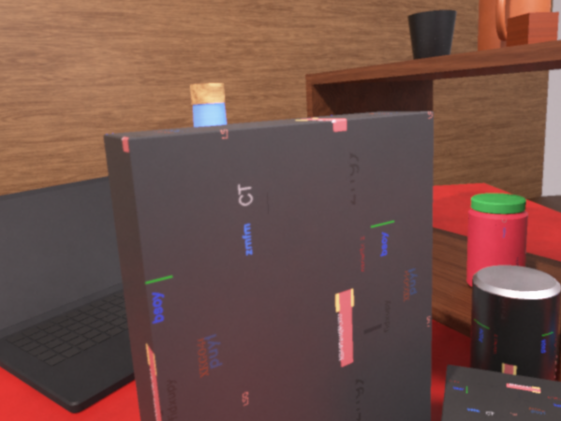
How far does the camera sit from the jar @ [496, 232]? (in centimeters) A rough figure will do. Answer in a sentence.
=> The distance between the lens and the jar @ [496, 232] is 59 cm.
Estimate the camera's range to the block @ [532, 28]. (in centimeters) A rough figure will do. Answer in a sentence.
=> From the viewpoint of this photo, the block @ [532, 28] is 46 cm away.
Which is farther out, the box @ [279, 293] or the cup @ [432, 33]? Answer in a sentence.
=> Of the box @ [279, 293] and the cup @ [432, 33], the one farther from the camera is the cup.
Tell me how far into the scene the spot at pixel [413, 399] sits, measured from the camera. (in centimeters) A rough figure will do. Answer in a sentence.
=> In camera coordinates, the spot at pixel [413, 399] has a depth of 35 cm.
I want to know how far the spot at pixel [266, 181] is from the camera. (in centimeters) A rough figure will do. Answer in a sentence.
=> The distance from the camera to the spot at pixel [266, 181] comes out to 25 cm.
